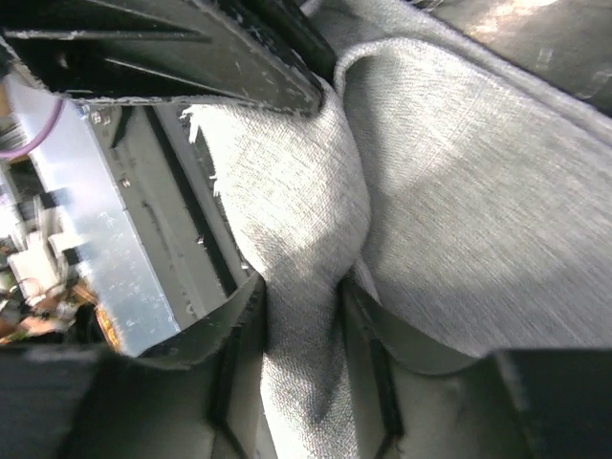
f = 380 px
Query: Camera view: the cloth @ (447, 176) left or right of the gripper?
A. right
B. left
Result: A. right
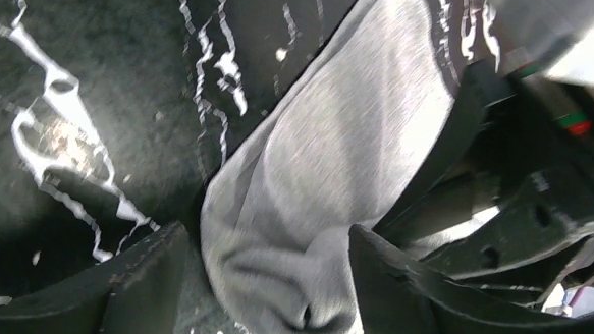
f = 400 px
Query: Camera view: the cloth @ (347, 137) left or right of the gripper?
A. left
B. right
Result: B. right
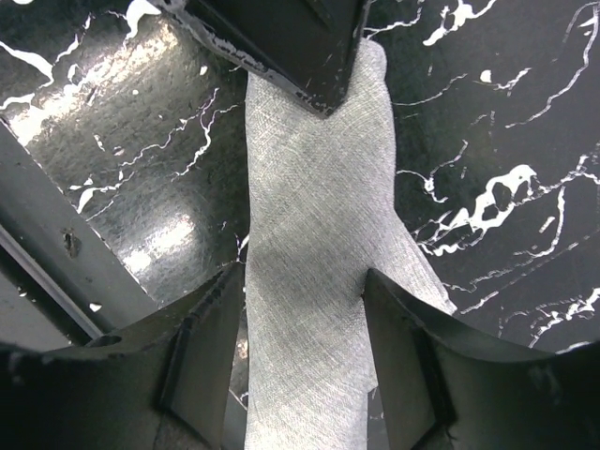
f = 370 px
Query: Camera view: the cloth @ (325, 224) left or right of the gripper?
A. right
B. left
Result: A. right
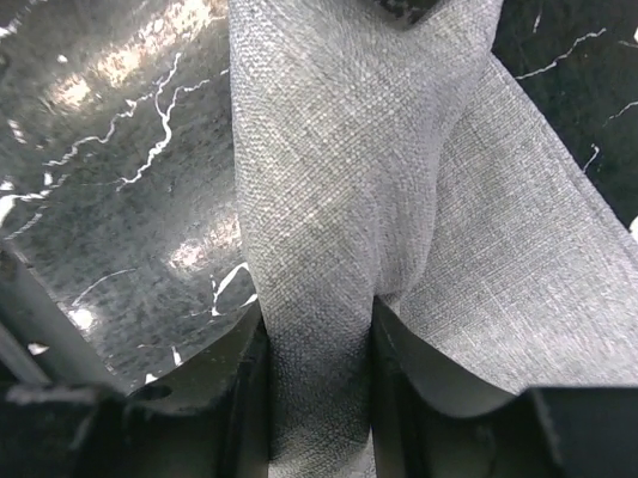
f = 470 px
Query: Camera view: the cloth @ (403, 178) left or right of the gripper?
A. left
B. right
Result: B. right
